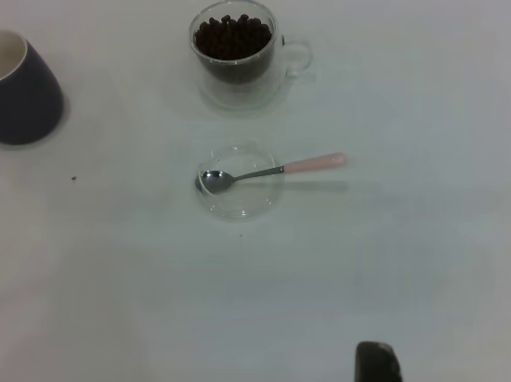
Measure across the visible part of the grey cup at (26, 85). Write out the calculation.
Real span ≈ 10.7 cm
Edges: (26, 40), (26, 144)
Apparent span = 144 − 40 = 104 px
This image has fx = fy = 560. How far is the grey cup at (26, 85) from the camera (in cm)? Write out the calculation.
Depth = focal length × real span ÷ apparent span = 560 × 10.7 ÷ 104 = 57.6 cm
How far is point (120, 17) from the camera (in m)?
0.677
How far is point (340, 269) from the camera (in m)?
0.501
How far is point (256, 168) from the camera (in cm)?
55.9
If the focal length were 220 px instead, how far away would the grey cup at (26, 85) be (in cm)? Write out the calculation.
Depth = focal length × real span ÷ apparent span = 220 × 10.7 ÷ 104 = 22.6 cm
